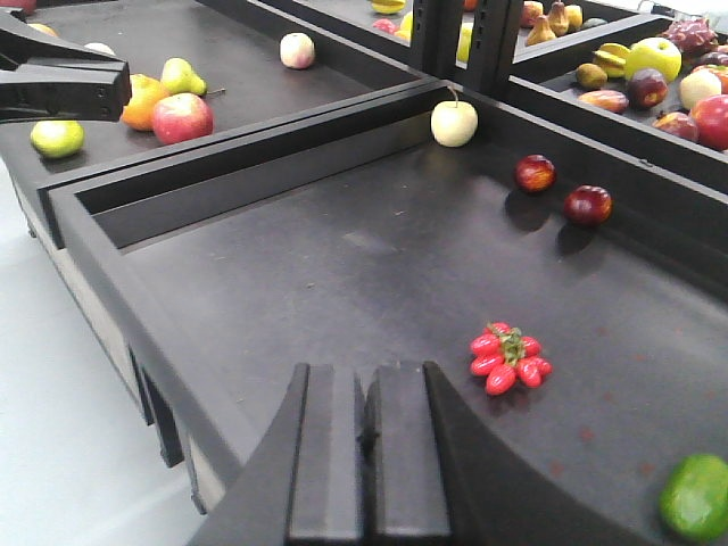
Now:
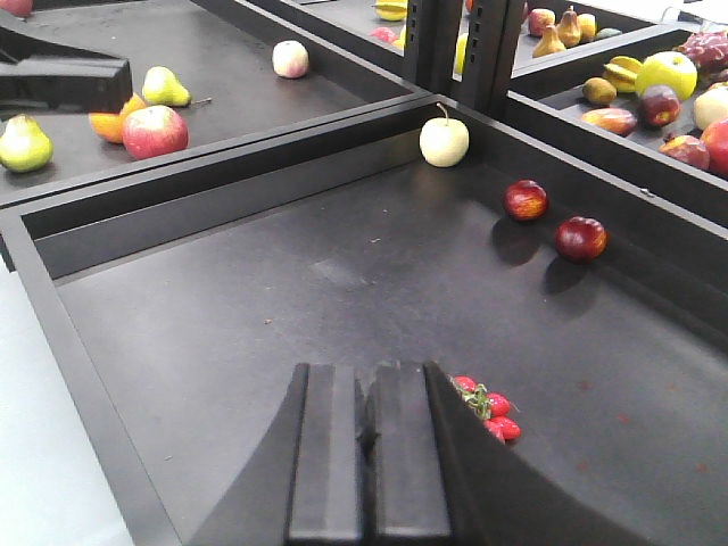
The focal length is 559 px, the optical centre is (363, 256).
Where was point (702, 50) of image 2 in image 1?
[684, 36]
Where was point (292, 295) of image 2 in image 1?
[330, 262]
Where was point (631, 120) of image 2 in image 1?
[624, 100]
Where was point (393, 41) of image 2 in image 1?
[394, 32]
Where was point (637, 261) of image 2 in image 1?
[639, 225]
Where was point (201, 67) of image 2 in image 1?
[210, 60]
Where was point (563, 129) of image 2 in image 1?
[564, 109]
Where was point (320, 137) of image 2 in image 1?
[339, 119]
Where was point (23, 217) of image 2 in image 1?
[76, 195]
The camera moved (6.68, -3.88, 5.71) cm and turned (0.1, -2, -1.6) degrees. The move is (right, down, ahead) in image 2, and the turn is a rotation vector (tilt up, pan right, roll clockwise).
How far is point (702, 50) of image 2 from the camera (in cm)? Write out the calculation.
Same point in image 1: (684, 36)
Lens distortion: small
Corrected for the turn = (684, 36) rotated by (-0.1, 2, 1.6) degrees = (716, 42)
Shift in x = 716 - 702 = 14 px
Pixels from centre = 716 - 363 = 353 px
Depth = (focal length * move right - pixels from centre * move ahead) / shift = (559 * 6.68 - 353 * 5.71) / 14 = (3734.12 - 2015.63) / 14 = 1718.49 / 14 = 122.7 cm
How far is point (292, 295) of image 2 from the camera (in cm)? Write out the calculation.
Same point in image 1: (330, 262)
Lens distortion: small
Corrected for the turn = (330, 262) rotated by (-0.1, 2, 1.6) degrees = (349, 262)
Shift in x = 349 - 292 = 57 px
Pixels from centre = 349 - 363 = -14 px
Depth = (focal length * move right - pixels from centre * move ahead) / shift = (559 * 6.68 - (-14) * 5.71) / 57 = (3734.12 - (-79.94)) / 57 = 3814.06 / 57 = 66.9 cm
